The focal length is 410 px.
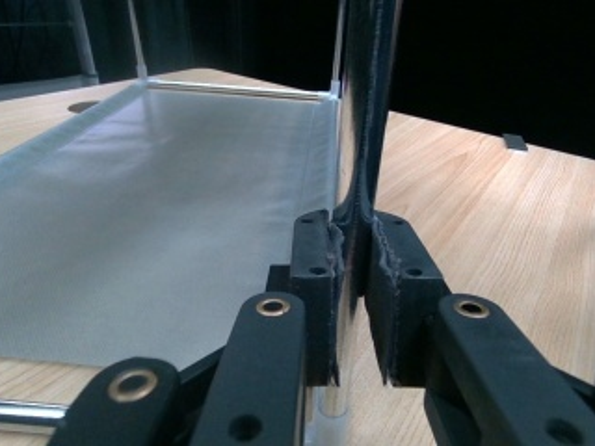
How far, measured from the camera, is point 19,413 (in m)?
0.153

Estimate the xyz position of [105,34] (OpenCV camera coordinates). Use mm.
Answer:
(-906, -889, 1917)

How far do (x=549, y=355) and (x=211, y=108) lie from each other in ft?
1.403

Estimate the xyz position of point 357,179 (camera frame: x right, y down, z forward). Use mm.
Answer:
(12, -9, 81)

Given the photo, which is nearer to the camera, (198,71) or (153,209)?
(153,209)

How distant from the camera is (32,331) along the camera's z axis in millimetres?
187

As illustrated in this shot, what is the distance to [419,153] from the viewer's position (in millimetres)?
404

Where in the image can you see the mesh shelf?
[145, 214]

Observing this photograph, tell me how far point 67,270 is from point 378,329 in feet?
0.653

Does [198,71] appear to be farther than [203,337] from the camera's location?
Yes

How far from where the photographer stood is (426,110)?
1.038m

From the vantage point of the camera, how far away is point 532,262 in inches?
9.90

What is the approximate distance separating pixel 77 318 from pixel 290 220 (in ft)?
0.467

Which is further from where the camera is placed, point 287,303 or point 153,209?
point 153,209

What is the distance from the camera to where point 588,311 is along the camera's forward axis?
0.215 metres

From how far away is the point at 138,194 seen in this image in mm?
303

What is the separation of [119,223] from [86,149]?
13.9 cm

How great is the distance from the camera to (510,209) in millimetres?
311
